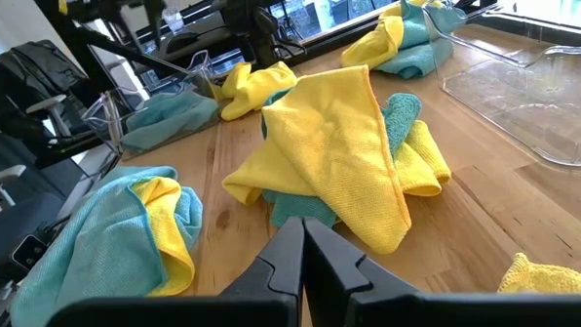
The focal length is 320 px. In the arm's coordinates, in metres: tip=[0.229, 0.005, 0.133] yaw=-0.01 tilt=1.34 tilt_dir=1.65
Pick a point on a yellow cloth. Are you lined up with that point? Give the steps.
Yellow cloth: pixel (529, 277)
Spot straight below the gripper: below the image
Gap right in the image ≈ 0.106 m
Gap up in the image ≈ 0.040 m
Image right, in the arm's axes = (cos(yaw), sin(yaw)) = (cos(-0.01), sin(-0.01)) = (1.000, -0.010)
Image up, in the arm's axes = (-sin(yaw), cos(yaw)) = (0.010, 1.000)
Move = gap right × image right + gap up × image up = 0.106 × (1.000, -0.010) + 0.040 × (0.010, 1.000) = (0.106, 0.039) m
Goal = tip + move = (0.229, 0.005) + (0.106, 0.039) = (0.335, 0.044) m
Length of the move = √(0.106² + 0.039²) = 0.113 m
Lined up (within 0.02 m)? 0.113 ≥ 0.02, so no
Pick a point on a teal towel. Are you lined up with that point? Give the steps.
Teal towel: pixel (100, 260)
Spot straight below the gripper: below the image
Gap right in the image ≈ -0.211 m
Gap up in the image ≈ 0.113 m
Image right, in the arm's axes = (cos(yaw), sin(yaw)) = (cos(-0.01), sin(-0.01)) = (1.000, -0.010)
Image up, in the arm's axes = (-sin(yaw), cos(yaw)) = (0.010, 1.000)
Move = gap right × image right + gap up × image up = -0.211 × (1.000, -0.010) + 0.113 × (0.010, 1.000) = (-0.210, 0.115) m
Goal = tip + move = (0.229, 0.005) + (-0.210, 0.115) = (0.019, 0.120) m
Length of the move = √((-0.210)² + 0.115²) = 0.239 m
Lined up (within 0.02 m)? 0.239 ≥ 0.02, so no
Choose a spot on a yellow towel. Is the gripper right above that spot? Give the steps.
Yellow towel: pixel (322, 157)
Spot straight below the gripper: below the image
Gap right in the image ≈ 0.004 m
Gap up in the image ≈ 0.169 m
Image right, in the arm's axes = (cos(yaw), sin(yaw)) = (cos(-0.01), sin(-0.01)) = (1.000, -0.010)
Image up, in the arm's axes = (-sin(yaw), cos(yaw)) = (0.010, 1.000)
Move = gap right × image right + gap up × image up = 0.004 × (1.000, -0.010) + 0.169 × (0.010, 1.000) = (0.006, 0.169) m
Goal = tip + move = (0.229, 0.005) + (0.006, 0.169) = (0.235, 0.174) m
Length of the move = √(0.006² + 0.169²) = 0.169 m
Lined up (within 0.02 m)? 0.169 ≥ 0.02, so no
